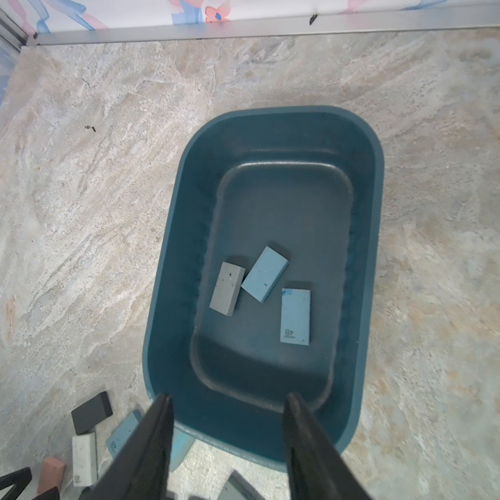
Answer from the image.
<question>Estimate how far from the lens the storage box is. In cm, please. A rough figure will do. Format: JSON</question>
<answer>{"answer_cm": 18}</answer>
<question>how wide would u say the storage box is
In cm, please. A rough figure will do. Format: JSON</question>
<answer>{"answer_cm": 16}</answer>
